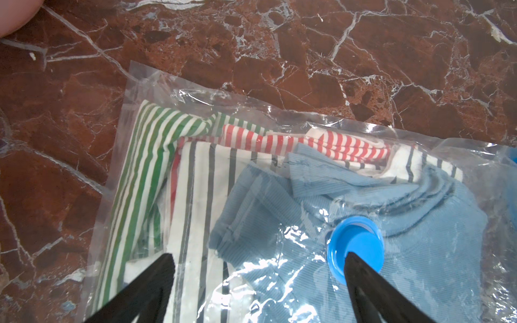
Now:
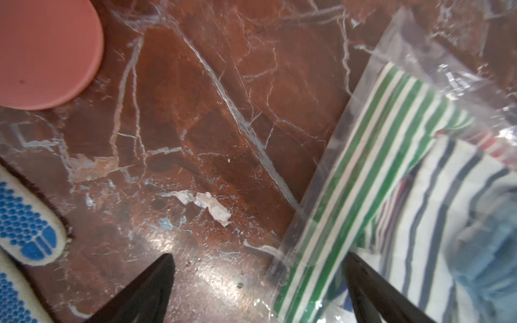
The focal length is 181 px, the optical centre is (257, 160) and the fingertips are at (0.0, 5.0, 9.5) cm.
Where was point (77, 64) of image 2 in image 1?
out of view
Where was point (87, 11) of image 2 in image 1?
out of view
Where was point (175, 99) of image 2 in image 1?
[44, 201]
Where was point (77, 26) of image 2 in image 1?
out of view
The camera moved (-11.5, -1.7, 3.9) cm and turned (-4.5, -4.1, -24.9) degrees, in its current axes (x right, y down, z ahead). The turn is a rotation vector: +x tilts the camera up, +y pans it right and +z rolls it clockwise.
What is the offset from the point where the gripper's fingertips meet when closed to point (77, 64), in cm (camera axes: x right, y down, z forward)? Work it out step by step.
Same point in image 1: out of view, so can't triangulate
Estimated depth ≈ 12.6 cm
Right of the camera ≈ -12.6 cm
Down from the camera ≈ -6.3 cm
From the fingertips = (right, down, depth) − fingertips = (-12.6, -6.3, 12.6) − (0.0, 5.0, 9.5) = (-12.6, -11.3, 3.1) cm
Between the fingers? no
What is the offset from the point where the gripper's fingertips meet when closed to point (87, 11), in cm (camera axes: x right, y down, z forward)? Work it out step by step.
Same point in image 1: out of view, so can't triangulate
Estimated depth ≈ 12.8 cm
Right of the camera ≈ -12.0 cm
Down from the camera ≈ -9.8 cm
From the fingertips = (right, down, depth) − fingertips = (-12.0, -9.8, 12.8) − (0.0, 5.0, 9.5) = (-12.0, -14.8, 3.3) cm
Between the fingers? no
